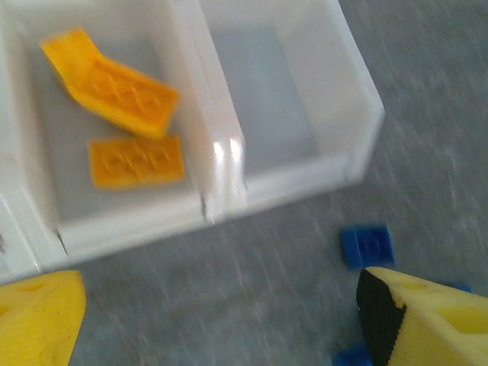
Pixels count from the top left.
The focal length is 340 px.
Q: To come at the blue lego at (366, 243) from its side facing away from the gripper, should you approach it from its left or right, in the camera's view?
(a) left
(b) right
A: (b) right
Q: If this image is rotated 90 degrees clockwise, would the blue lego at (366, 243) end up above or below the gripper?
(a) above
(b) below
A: (b) below
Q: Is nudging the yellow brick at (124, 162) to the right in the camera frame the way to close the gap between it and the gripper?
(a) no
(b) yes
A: (b) yes
